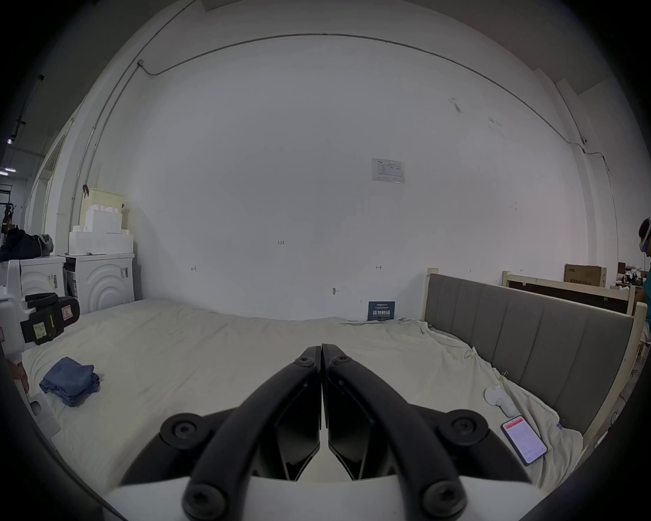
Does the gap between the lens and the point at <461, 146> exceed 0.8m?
Yep.
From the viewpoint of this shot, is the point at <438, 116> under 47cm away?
Nope.
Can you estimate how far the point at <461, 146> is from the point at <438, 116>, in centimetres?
30.5
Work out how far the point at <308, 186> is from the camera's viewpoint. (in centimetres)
117.9
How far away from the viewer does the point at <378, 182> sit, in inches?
46.5
